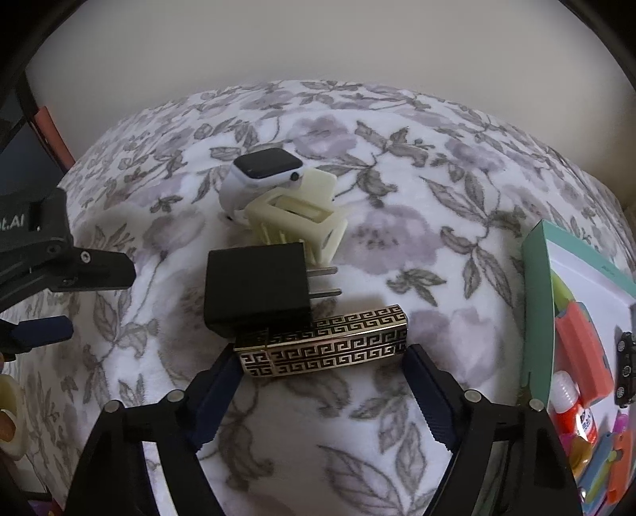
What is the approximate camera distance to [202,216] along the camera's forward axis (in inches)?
6.68

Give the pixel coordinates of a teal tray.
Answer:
(539, 310)

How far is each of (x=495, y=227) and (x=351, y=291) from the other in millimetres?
125

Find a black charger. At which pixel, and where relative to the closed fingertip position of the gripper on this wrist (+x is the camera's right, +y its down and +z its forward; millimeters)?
(256, 288), offset (-31, -33, -20)

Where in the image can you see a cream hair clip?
[298,222]

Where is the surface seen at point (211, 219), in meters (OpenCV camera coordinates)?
(-0.083, -0.045, 0.167)

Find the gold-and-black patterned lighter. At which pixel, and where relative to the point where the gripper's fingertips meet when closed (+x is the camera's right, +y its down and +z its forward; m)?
(324,341), offset (0.000, -0.009, -0.025)

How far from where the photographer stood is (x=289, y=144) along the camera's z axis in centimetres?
19.7

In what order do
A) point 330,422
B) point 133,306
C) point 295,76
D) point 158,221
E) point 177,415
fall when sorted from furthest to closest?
1. point 295,76
2. point 158,221
3. point 133,306
4. point 330,422
5. point 177,415

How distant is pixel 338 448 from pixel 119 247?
0.233m

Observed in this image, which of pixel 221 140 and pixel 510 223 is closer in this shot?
pixel 510 223

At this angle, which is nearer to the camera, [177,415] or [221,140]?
[177,415]

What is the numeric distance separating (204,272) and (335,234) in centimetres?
8.8

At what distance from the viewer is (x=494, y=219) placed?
15.2 centimetres

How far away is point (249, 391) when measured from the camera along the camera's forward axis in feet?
0.373

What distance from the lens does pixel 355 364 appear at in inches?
4.64

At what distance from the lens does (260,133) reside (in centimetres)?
21.0

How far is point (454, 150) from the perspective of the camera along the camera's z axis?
0.189 metres

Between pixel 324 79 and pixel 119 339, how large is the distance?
1.377 feet

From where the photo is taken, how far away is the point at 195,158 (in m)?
0.211

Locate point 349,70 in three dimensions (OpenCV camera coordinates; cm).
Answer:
(4.1, -31.8, 26.8)
